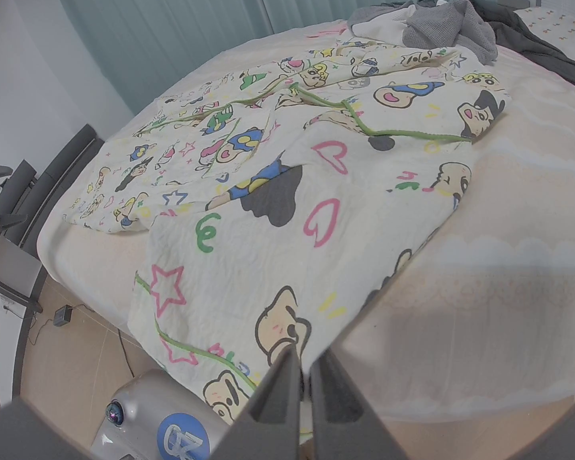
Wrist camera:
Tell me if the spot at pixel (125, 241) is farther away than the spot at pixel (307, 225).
Yes

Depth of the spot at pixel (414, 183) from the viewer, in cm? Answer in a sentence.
The spot at pixel (414, 183) appears at a camera distance of 9.6 cm.

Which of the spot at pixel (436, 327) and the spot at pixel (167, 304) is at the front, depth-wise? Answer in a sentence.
In the comparison between the spot at pixel (436, 327) and the spot at pixel (167, 304), the closer to the camera is the spot at pixel (436, 327).

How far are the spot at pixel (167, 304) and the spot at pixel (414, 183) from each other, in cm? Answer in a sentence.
The straight-line distance between the spot at pixel (167, 304) and the spot at pixel (414, 183) is 14.7 cm.

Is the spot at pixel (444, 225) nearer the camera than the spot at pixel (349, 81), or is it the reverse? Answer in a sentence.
Out of the spot at pixel (444, 225) and the spot at pixel (349, 81), closest to the camera is the spot at pixel (444, 225).

